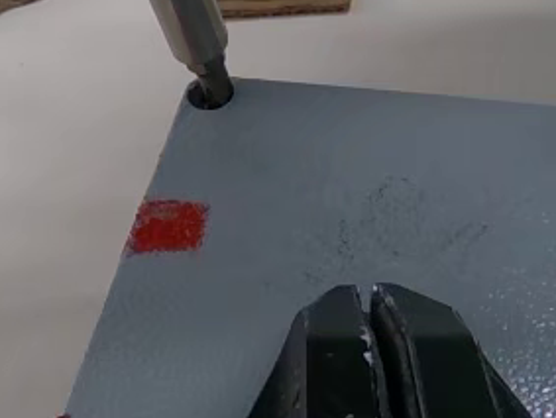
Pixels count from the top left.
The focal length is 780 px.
Question: In this image, which is closer: the surface at (423, 352) or the surface at (303, 87)?
Answer: surface at (423, 352)

Question: Estimate depth: the surface at (305, 230). I need it in cm. Leave out the unit.
Answer: 11.1

Question: Compare the depth of the surface at (319, 108) and the surface at (173, 273). Which is farther?
Answer: surface at (319, 108)

Question: Say whether the surface at (183, 122) is located less than 22 cm from the camera that shot this. Reply YES or NO.
Answer: YES

Question: I want to know how far the surface at (226, 263) is from the camera. I need it in cm. Leave out the unit.
Answer: 10.9

